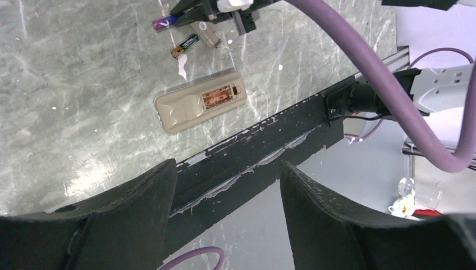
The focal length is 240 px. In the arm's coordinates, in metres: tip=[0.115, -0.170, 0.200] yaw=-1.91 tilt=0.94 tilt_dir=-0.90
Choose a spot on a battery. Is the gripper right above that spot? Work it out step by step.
Battery: at (192, 39)
Spot straight below the gripper: (143, 132)
Offset right in the picture ≈ 0.061 m
Offset up in the picture ≈ 0.119 m
Picture right, in the arm's axes = (cos(yaw), sin(yaw)) = (cos(-1.91), sin(-1.91)) = (-0.333, -0.943)
Picture up, in the arm's axes = (-sin(yaw), cos(yaw)) = (0.943, -0.333)
Move = offset right × picture right + offset up × picture up = 0.061 × (-0.333, -0.943) + 0.119 × (0.943, -0.333) = (0.092, -0.097) m
New position = tip + move = (0.115, -0.170) + (0.092, -0.097) = (0.207, -0.267) m
Distance to move = √(0.092² + (-0.097)²) = 0.134 m
Lined up (within 0.02 m)? 0.134 ≥ 0.02, so no
